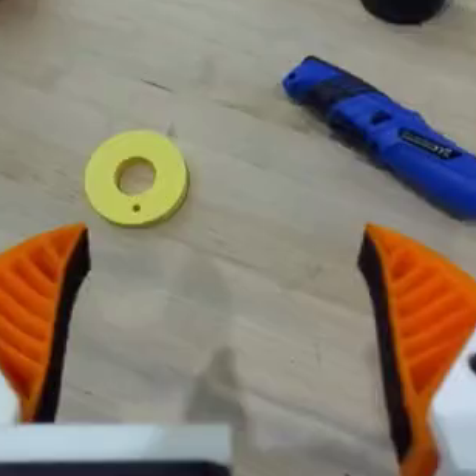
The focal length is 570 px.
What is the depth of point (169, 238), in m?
0.487
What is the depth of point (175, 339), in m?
0.458
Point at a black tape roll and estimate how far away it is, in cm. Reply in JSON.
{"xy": [407, 3], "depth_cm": 52.1}
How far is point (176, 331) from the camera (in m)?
0.460
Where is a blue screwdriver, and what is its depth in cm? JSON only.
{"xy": [376, 124], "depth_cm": 47.3}
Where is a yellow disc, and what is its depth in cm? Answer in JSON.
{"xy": [138, 146], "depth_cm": 50.4}
